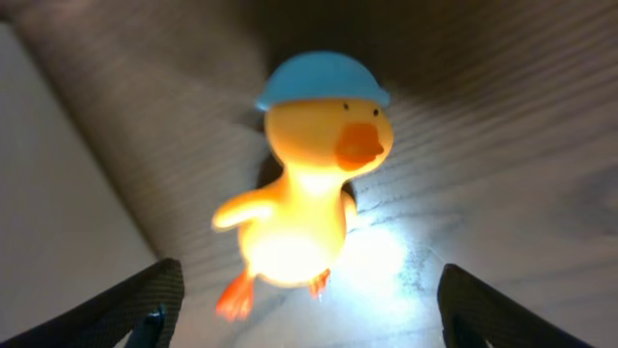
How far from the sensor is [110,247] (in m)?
0.17

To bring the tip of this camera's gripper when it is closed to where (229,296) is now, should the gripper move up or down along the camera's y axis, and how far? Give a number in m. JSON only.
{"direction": "down", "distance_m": 0.024}

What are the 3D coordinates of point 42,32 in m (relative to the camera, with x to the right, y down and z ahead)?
(-0.139, -0.074, 0.163)

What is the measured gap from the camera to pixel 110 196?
0.601 ft

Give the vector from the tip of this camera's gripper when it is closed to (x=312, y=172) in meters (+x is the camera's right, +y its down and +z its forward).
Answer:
(0.003, -0.035, 0.023)

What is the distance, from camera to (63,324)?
0.06 meters

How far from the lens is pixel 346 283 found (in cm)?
18.9

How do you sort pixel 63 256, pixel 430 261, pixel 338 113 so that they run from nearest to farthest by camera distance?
pixel 338 113
pixel 63 256
pixel 430 261

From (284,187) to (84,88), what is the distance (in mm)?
130

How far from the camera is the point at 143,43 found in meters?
0.16

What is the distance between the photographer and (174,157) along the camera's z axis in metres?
0.18

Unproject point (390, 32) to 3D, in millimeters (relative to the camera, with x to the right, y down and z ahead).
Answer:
(39, -64, 143)

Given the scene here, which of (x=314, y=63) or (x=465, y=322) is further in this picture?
(x=314, y=63)

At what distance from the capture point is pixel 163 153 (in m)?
0.18

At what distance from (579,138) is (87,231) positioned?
248 millimetres

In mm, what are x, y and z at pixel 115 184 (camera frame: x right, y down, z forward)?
(-115, 7, 187)

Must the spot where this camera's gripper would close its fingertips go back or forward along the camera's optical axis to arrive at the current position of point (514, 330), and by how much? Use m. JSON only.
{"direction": "back", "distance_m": 0.034}

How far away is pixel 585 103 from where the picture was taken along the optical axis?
14.2 cm

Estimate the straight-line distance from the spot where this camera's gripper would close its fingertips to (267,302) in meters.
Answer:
0.12

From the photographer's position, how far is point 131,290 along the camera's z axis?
0.239ft

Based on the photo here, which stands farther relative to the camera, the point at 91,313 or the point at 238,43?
the point at 238,43

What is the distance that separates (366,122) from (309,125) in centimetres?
2.1

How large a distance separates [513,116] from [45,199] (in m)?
0.23

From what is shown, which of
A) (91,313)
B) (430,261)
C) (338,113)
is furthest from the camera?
(430,261)

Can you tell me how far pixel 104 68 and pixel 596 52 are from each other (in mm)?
235

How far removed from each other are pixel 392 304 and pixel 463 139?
0.347 ft
